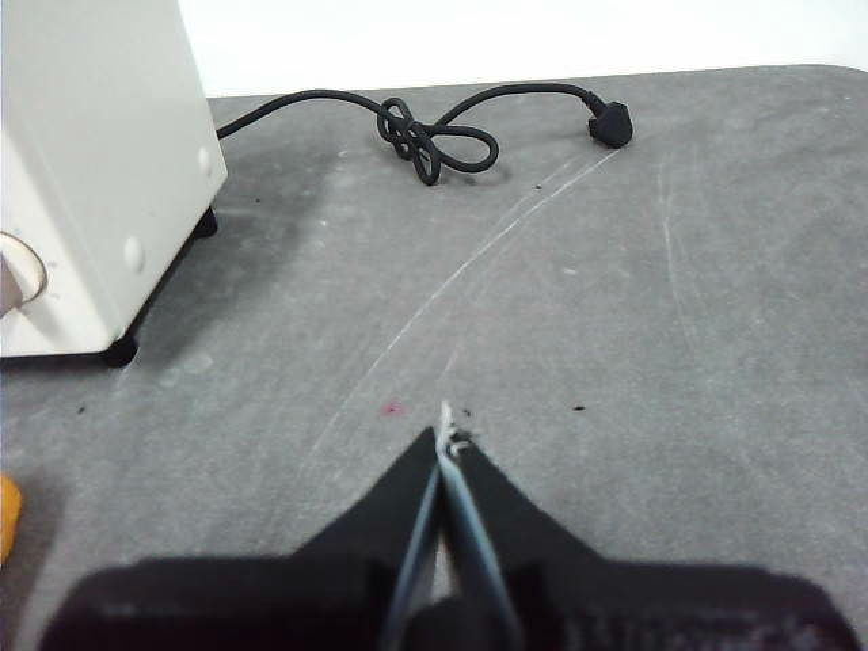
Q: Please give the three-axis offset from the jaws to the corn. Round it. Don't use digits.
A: Seventeen centimetres to the left, eight centimetres down, eight centimetres forward
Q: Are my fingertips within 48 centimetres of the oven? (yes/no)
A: Yes
